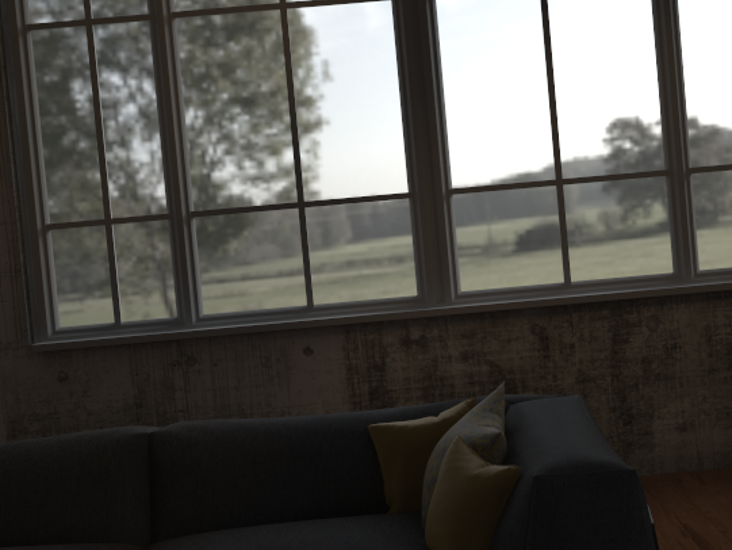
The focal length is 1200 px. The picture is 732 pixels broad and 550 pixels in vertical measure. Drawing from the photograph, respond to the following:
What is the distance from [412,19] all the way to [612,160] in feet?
4.20

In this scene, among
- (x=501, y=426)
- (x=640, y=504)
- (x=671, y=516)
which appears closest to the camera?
(x=640, y=504)

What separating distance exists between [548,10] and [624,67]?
0.50 metres

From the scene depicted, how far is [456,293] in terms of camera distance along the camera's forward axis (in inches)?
247

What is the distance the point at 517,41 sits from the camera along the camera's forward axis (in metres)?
6.22

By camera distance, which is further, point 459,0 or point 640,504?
point 459,0

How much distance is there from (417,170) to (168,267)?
1.40 metres

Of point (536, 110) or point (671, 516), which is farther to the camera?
point (536, 110)

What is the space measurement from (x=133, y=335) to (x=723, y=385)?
308cm

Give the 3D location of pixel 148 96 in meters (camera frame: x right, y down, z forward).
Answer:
(-1.13, -0.93, 6.30)

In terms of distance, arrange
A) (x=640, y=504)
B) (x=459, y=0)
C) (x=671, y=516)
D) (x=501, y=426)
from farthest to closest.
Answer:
(x=459, y=0)
(x=671, y=516)
(x=501, y=426)
(x=640, y=504)

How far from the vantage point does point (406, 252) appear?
6292 mm

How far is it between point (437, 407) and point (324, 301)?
2507 millimetres

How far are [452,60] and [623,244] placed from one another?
1.32m

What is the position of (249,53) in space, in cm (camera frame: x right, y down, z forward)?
(-60, -115, 627)

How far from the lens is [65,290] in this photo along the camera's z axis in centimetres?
636

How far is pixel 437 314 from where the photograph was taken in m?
6.15

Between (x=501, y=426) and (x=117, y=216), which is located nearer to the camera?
(x=501, y=426)

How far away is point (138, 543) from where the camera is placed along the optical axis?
380cm

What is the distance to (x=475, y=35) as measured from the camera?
623 centimetres

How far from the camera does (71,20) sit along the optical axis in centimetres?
629

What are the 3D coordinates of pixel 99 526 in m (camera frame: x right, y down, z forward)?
(-0.82, 0.78, 3.78)

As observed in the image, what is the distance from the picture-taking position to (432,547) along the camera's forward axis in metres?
3.17
